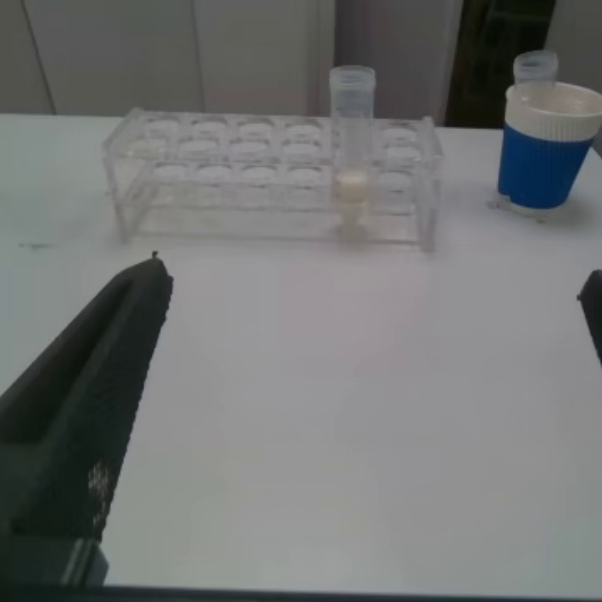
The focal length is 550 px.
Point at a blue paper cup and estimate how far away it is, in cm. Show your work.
Location: (556, 122)
Opposite edges: (547, 211), (560, 83)
Size in pixels = √((560 − 547)² + (211 − 83)²) = 129 px
Real size ≈ 10.1 cm
Depth = focal length × real size ÷ size in pixels = 550 × 10.1 ÷ 129 = 43.1 cm
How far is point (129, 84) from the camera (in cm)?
135.1
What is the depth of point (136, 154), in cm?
38.8
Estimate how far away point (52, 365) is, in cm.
8.6
